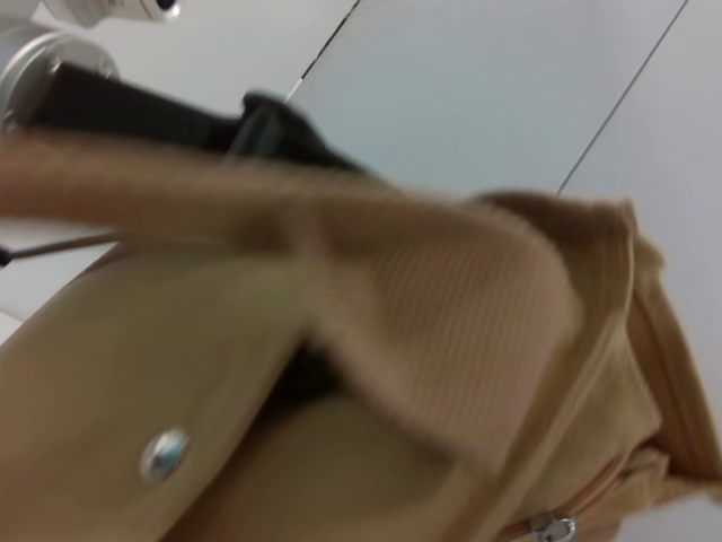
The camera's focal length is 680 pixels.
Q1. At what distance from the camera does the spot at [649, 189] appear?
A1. 592 millimeters

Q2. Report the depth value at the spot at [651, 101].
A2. 625 millimeters

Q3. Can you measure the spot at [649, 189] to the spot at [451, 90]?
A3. 234 millimeters

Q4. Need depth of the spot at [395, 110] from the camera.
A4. 741 millimeters

